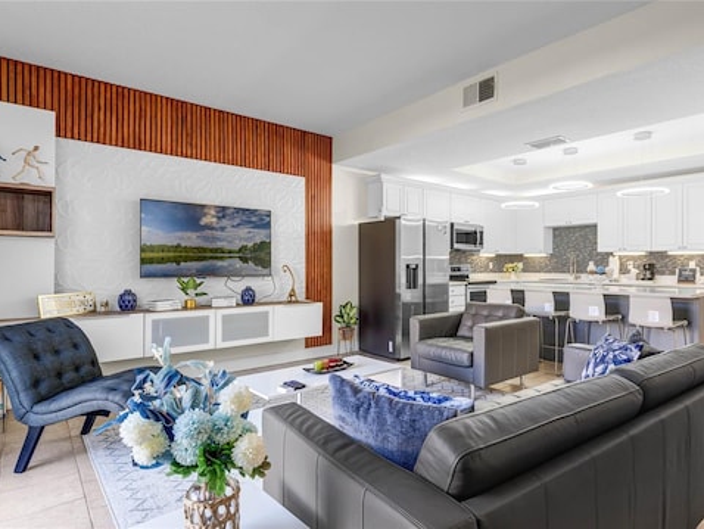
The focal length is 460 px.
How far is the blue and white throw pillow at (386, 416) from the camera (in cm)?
140.0
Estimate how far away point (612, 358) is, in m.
2.38
